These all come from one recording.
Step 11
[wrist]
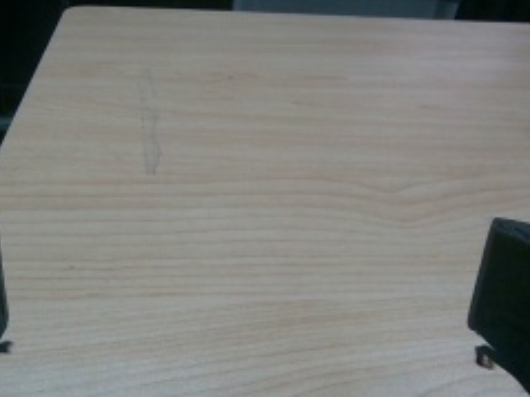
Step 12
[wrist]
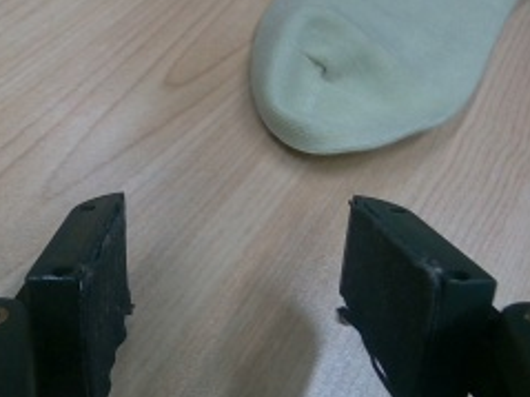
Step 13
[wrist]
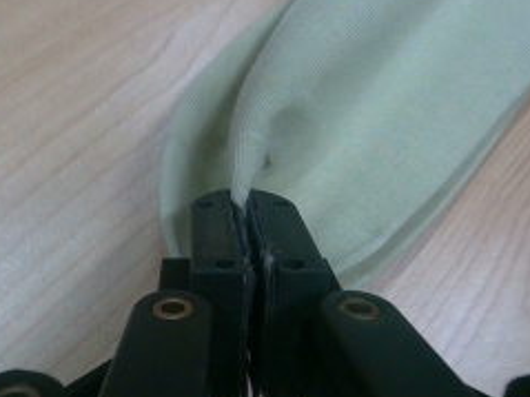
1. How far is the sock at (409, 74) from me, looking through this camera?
The camera is 0.145 m from the sock at (409, 74).
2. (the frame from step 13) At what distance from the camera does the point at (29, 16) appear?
0.145 m, roughly.
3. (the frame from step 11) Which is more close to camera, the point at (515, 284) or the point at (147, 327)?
That's the point at (515, 284).
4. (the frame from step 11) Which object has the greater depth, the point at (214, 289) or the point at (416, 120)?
The point at (416, 120) sits farther back.
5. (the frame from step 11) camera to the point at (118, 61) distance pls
Somewhere near 0.365 m.
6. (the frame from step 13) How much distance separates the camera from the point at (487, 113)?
That's 0.150 m.
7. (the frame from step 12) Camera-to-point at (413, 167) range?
The depth is 0.149 m.
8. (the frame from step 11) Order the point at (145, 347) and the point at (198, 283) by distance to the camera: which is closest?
I'd say the point at (145, 347).
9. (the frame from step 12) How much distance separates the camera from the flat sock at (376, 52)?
0.160 m, roughly.
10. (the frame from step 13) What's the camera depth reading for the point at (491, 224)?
Looks like 0.148 m.
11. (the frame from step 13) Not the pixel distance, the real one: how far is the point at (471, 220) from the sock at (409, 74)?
Best guess: 0.045 m.
